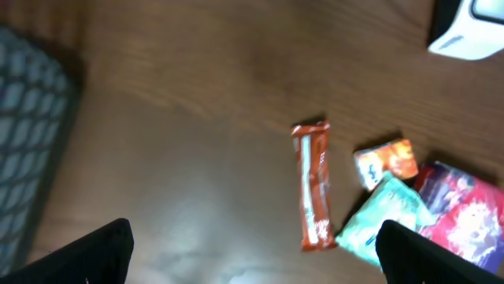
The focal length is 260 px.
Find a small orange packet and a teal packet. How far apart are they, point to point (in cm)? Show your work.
Small orange packet: pixel (386, 160), depth ≈ 34.6 cm
Teal packet: pixel (386, 203), depth ≈ 33.1 cm
Offset in the image plane ≈ 5.6 cm
Depth offset = 34.6 − 33.1 = 1.5 cm
Distance = √(offset in the image plane² + depth offset²) = √(5.6² + 1.5²) = 5.8 cm
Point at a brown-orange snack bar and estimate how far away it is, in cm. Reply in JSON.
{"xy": [313, 185], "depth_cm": 35.5}
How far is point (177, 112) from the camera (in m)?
0.365
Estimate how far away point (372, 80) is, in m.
0.379
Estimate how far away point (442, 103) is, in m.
0.384
